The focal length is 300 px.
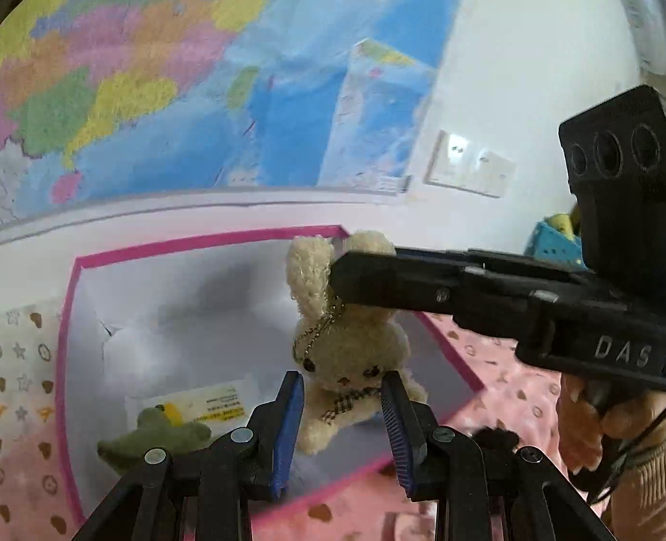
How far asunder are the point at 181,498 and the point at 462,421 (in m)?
0.30

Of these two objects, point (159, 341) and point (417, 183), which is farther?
point (417, 183)

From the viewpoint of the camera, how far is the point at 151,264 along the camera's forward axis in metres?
0.23

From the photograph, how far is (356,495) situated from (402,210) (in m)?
0.35

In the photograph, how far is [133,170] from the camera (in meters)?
0.21

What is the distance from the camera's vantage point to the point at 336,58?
23.6cm

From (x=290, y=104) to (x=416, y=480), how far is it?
0.950 feet

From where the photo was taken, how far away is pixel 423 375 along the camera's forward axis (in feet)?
0.79

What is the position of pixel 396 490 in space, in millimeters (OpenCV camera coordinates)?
(53, 185, 195)

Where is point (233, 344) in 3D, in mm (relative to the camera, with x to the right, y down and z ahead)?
(-101, 73, 282)

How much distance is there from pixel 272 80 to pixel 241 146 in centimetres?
6.8

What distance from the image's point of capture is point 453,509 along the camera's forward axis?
4.3cm

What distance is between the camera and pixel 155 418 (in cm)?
16.0

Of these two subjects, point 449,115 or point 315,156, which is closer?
point 315,156

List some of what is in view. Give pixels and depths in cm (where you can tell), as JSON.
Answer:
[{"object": "green plush", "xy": [155, 434]}, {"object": "open pink box", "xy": [67, 350]}, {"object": "white-and-yellow packet", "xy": [199, 400], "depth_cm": 20.7}, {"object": "cream plush bunny", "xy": [348, 350], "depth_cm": 12.0}]

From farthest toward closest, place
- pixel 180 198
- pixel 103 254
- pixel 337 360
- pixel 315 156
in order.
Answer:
pixel 315 156 > pixel 180 198 > pixel 103 254 > pixel 337 360

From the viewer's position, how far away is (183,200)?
0.25m

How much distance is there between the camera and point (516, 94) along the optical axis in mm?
371
